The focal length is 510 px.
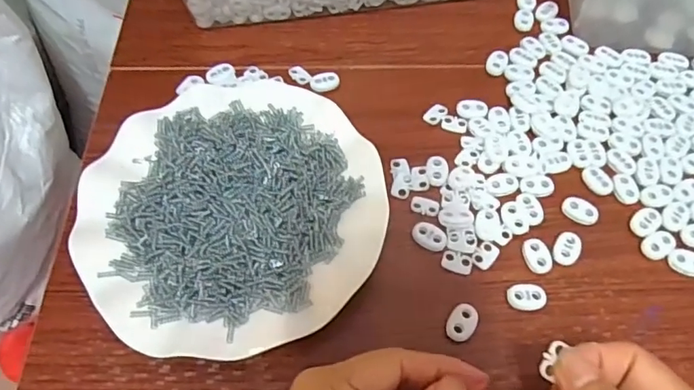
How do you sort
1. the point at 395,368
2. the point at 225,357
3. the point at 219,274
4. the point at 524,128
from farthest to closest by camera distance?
1. the point at 524,128
2. the point at 219,274
3. the point at 225,357
4. the point at 395,368

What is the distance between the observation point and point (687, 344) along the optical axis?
0.967ft

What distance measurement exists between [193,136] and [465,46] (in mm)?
226

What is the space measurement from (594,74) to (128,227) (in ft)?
1.153

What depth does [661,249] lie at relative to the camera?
318 millimetres

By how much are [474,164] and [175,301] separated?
21.3 centimetres

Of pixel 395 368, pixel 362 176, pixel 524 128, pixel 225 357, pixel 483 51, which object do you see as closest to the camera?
pixel 395 368

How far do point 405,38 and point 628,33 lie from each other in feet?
0.589

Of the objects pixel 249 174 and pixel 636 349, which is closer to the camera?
pixel 636 349

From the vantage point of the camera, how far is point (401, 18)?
1.412 ft

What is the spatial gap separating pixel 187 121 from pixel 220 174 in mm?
48

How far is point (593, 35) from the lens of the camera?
0.406 meters

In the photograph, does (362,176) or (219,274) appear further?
(362,176)

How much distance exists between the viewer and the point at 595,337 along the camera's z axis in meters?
0.299

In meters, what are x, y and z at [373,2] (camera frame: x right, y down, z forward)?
(0.022, -0.161, 0.423)

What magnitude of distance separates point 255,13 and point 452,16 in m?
0.165

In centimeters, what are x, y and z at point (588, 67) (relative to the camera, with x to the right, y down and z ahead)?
(18.6, -9.8, 39.0)

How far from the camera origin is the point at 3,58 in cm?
61.7

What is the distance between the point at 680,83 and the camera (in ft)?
1.265

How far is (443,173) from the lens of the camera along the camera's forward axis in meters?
0.345

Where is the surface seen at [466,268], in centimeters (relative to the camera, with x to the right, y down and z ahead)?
(7.4, 4.6, 31.6)

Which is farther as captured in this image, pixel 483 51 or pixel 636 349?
pixel 483 51

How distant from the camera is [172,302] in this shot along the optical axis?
0.934 feet
